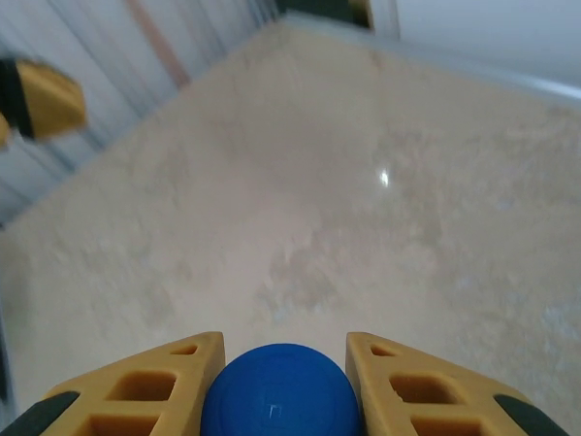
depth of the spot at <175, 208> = 0.564 m
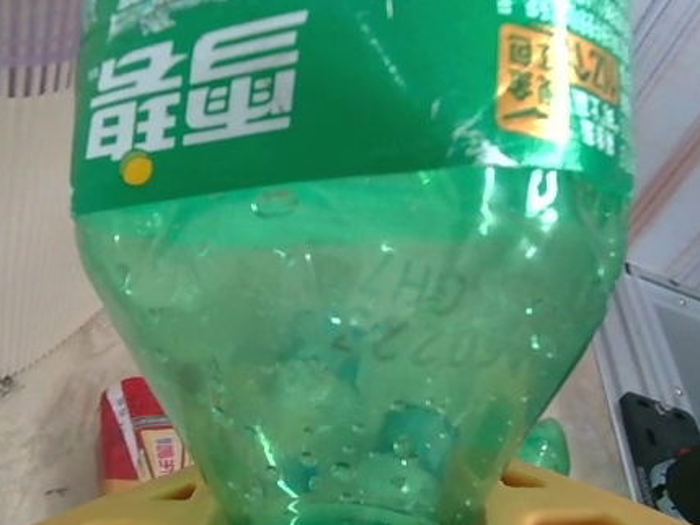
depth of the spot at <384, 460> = 0.059 m
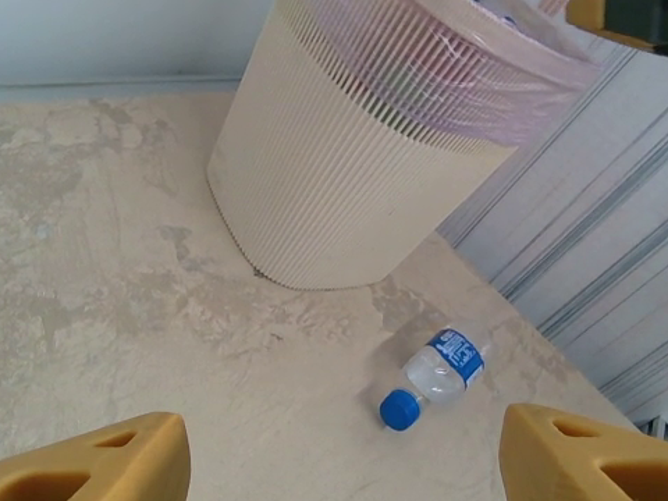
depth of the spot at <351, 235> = 0.491 m
